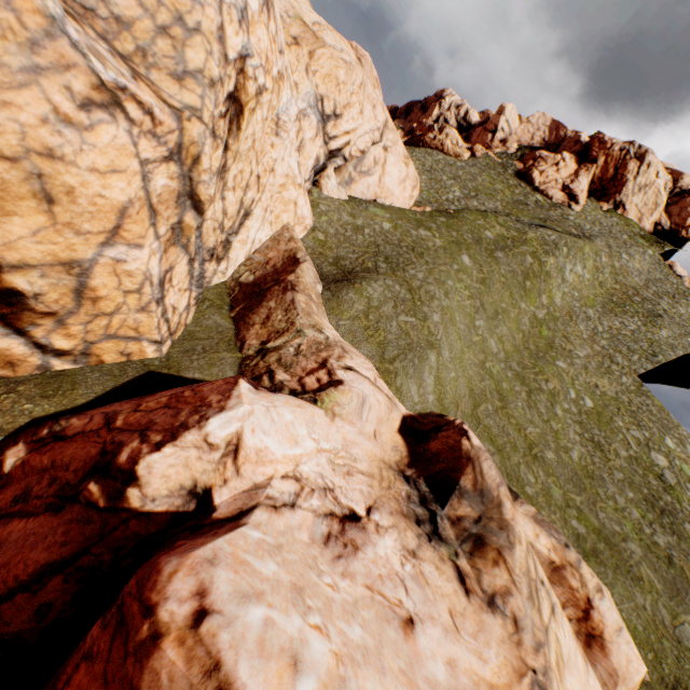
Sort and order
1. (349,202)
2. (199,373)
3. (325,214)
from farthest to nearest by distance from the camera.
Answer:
(349,202), (325,214), (199,373)

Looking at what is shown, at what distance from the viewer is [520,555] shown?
38.0 feet

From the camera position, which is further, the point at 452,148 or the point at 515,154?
the point at 515,154

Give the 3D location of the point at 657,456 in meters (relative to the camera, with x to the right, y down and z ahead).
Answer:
(22.69, 8.11, 25.08)

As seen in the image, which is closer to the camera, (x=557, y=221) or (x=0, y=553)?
(x=0, y=553)

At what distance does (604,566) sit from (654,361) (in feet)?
88.7

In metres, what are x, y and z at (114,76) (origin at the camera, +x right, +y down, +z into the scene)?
(-5.63, -6.58, 8.45)

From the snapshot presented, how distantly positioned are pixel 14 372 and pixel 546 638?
1815cm

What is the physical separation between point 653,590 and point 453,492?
43.0 ft

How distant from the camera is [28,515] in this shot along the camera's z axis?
7578mm

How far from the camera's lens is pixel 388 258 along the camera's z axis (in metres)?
23.3

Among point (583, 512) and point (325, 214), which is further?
point (325, 214)

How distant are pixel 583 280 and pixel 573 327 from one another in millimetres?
9986

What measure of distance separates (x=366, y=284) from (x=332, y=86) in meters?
13.0

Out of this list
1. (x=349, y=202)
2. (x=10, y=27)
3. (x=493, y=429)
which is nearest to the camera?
(x=10, y=27)

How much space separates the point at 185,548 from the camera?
5.84 m

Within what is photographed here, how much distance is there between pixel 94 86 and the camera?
791 cm

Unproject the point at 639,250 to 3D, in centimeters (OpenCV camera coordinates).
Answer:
(4709, -1506, 5509)

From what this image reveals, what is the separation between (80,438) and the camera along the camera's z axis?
9.28 m

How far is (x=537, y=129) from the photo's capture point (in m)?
69.5

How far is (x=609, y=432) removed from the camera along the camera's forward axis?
82.5 feet

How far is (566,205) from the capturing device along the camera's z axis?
58.6m

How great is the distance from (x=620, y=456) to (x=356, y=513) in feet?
76.4
